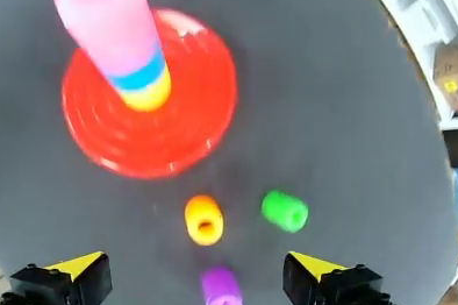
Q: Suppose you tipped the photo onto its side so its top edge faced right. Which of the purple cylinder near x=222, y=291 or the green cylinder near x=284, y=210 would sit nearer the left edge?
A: The purple cylinder.
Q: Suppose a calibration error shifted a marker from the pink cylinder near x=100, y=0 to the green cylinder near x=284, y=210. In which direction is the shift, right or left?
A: Right.
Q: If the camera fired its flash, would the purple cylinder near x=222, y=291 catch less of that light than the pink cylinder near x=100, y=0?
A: Yes.
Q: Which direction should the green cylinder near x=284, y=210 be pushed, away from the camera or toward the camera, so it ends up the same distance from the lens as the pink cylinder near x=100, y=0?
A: Toward the camera.
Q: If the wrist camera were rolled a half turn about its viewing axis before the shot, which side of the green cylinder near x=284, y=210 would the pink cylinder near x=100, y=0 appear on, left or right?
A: Right.
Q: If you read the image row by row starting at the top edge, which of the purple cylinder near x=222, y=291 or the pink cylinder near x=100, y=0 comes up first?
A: The pink cylinder.
